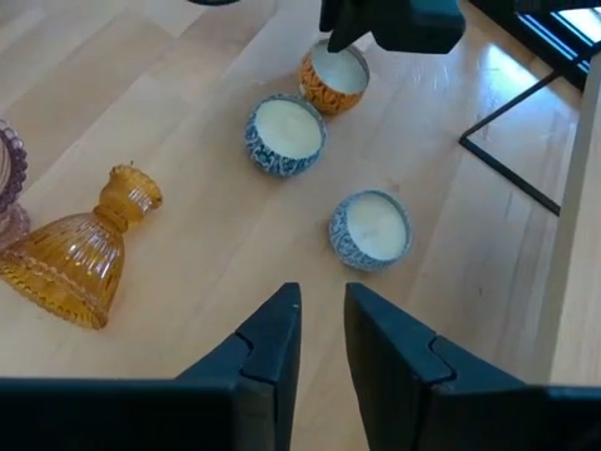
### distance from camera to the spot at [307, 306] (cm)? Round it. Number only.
31

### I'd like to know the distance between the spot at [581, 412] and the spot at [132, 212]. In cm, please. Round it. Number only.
26

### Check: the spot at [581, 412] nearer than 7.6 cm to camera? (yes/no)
Yes

